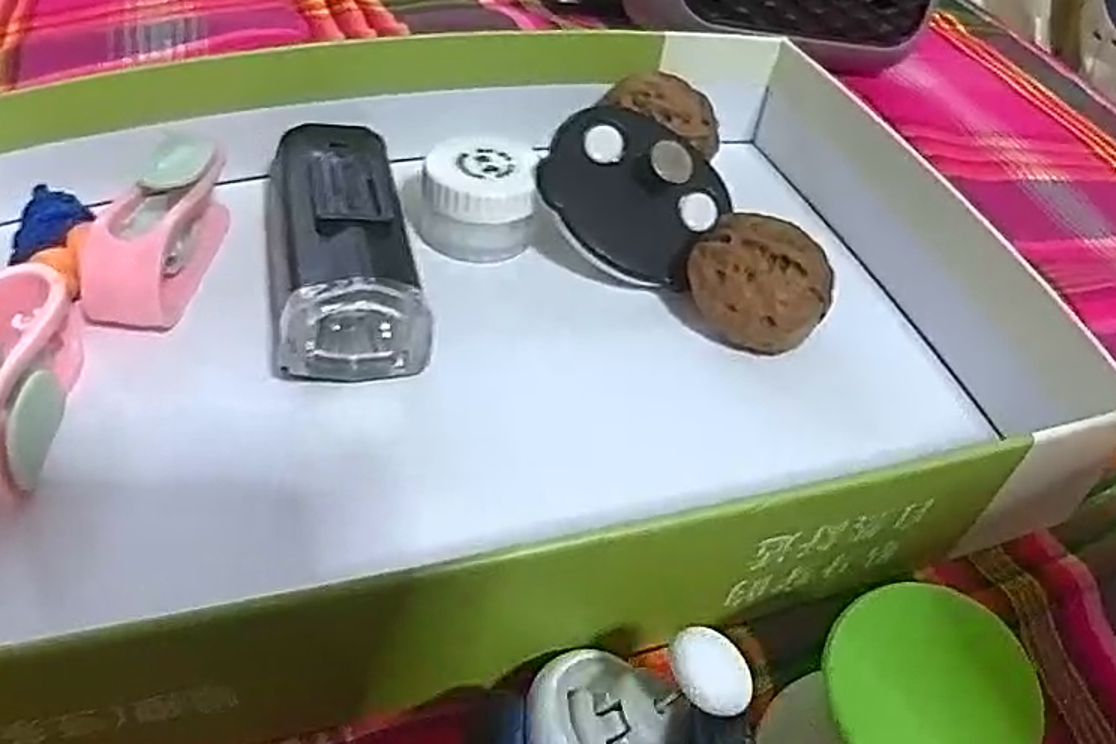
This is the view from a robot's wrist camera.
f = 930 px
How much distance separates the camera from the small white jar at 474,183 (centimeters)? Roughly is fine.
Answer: 19 cm
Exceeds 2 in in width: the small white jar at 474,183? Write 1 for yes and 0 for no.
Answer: 0
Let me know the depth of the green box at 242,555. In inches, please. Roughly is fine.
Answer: 6 in
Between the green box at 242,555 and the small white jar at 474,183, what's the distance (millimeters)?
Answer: 92 mm
